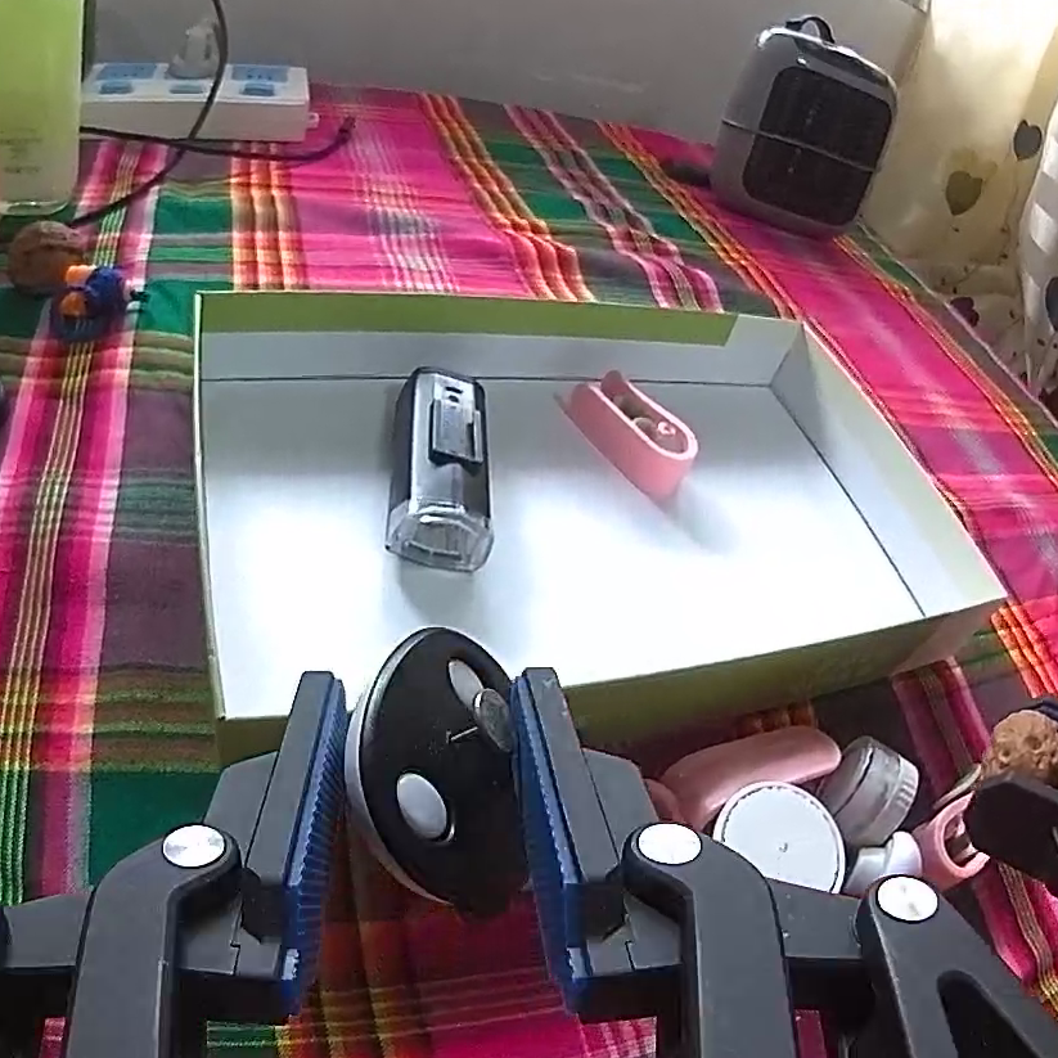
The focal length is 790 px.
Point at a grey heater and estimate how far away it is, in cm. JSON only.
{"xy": [806, 127], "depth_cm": 42.4}
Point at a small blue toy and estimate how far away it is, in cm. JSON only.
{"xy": [93, 301], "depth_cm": 25.9}
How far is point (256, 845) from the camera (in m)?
0.079
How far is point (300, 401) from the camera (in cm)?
25.7
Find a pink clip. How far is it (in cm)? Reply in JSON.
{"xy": [633, 436], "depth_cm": 25.3}
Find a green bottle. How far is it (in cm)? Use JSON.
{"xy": [31, 57], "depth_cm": 26.9}
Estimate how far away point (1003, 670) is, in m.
0.231
